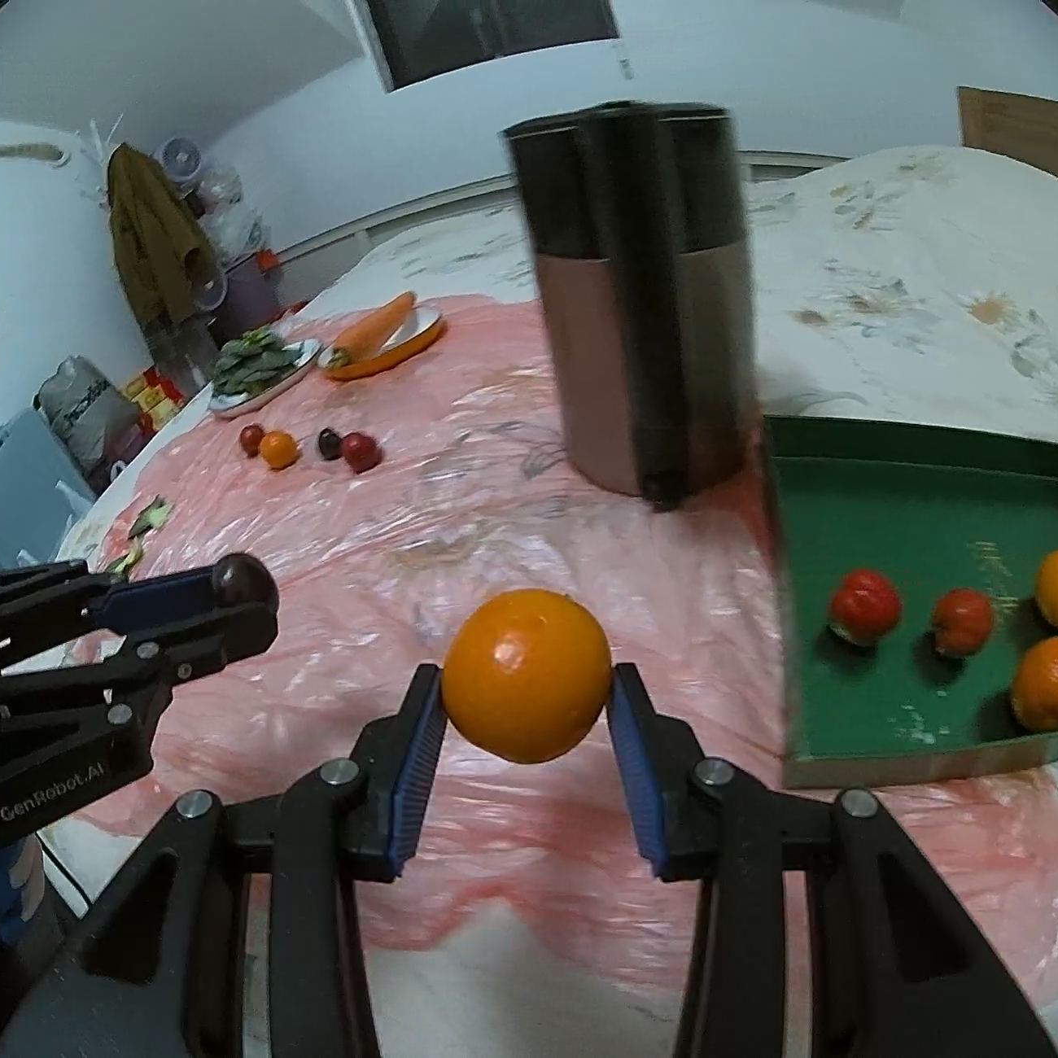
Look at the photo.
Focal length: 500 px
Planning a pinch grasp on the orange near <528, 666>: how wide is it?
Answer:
About 3.6 centimetres, judging by the image.
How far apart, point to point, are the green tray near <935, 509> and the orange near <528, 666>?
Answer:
Looks like 28.9 centimetres.
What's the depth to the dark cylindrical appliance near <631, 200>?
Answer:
Estimated at 14.6 centimetres.
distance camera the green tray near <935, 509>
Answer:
Its depth is about 23.3 centimetres.
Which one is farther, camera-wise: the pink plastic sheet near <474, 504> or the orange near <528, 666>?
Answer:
It would be the pink plastic sheet.
